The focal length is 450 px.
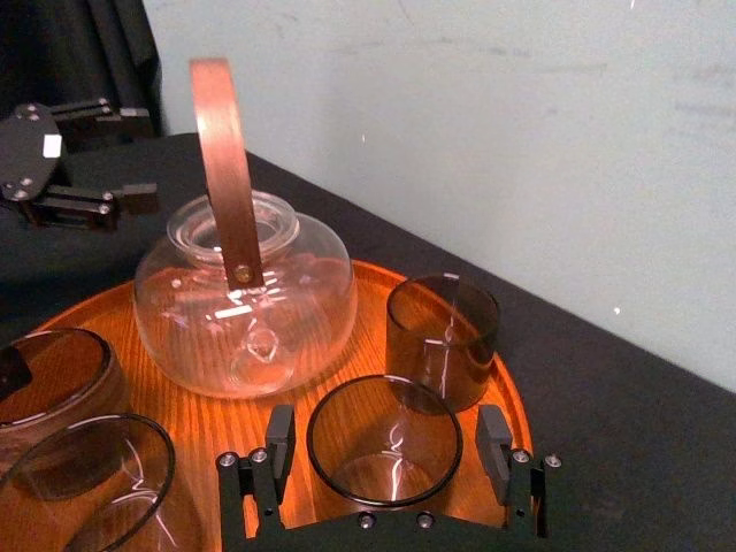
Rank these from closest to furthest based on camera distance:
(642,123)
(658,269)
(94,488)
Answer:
(94,488), (642,123), (658,269)

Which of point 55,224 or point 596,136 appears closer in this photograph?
point 55,224

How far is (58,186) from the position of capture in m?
0.266

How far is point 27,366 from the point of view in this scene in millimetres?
249

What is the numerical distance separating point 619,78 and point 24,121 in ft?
1.253

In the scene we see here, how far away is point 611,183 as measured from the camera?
0.313 meters

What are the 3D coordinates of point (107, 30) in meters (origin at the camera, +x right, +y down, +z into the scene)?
(-0.472, -0.454, 0.805)

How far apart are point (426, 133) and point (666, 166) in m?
0.207

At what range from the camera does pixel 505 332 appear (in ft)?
1.119

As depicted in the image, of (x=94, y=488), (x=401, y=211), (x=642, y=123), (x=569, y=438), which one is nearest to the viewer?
(x=94, y=488)

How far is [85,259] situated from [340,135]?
298 mm

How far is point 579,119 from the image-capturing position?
314 millimetres

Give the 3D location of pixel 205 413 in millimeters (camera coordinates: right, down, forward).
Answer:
(-101, 80, 276)

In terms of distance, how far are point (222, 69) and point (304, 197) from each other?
1.128 feet

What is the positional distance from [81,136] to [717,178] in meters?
0.416

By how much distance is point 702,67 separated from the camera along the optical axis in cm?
25.3

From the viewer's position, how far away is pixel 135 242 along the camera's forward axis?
1.509 ft

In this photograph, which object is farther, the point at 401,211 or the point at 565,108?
the point at 401,211

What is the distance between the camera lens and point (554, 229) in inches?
14.12

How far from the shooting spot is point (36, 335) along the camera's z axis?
24.6cm

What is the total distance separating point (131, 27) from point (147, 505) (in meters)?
0.888

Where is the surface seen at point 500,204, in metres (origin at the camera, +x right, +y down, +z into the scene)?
(0.112, -0.068, 0.389)

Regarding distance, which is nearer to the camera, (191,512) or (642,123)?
(191,512)
